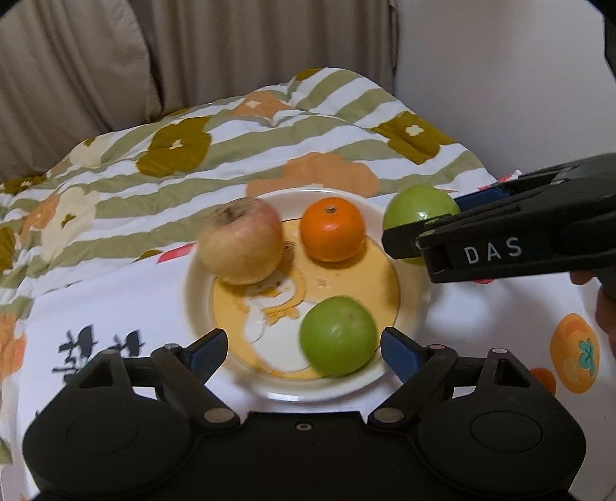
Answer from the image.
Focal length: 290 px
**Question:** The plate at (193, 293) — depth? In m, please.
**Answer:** 0.224 m.

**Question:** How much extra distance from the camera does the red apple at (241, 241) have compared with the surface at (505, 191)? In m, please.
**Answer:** 0.065 m.

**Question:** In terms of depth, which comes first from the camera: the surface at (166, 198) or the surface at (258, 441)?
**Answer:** The surface at (258, 441).

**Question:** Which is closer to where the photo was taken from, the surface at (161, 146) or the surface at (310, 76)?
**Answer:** The surface at (161, 146).

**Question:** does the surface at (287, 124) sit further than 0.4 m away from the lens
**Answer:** Yep.

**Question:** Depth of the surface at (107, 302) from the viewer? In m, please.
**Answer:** 0.255 m.

